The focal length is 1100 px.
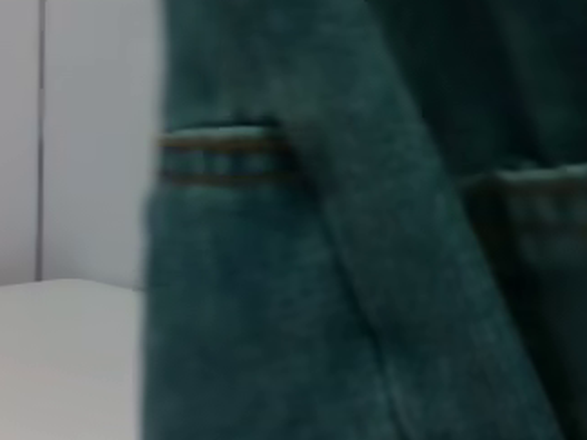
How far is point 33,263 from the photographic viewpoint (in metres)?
1.148

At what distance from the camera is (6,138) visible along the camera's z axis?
3.612 ft

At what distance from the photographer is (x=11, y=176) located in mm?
1110

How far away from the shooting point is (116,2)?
1.073 meters

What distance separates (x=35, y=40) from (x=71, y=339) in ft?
1.217

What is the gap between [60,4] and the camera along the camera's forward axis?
1.106 metres

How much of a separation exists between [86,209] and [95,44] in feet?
0.538

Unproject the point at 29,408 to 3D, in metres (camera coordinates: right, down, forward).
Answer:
(-0.162, 0.116, 0.694)

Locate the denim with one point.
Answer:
[546, 277]

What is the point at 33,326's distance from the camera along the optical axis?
3.008 ft

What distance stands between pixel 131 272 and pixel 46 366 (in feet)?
1.008

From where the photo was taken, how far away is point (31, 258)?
1.145 metres

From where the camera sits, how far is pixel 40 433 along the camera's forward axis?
2.120ft

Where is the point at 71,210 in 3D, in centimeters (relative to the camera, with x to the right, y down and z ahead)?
(-22.3, -0.9, 112.9)
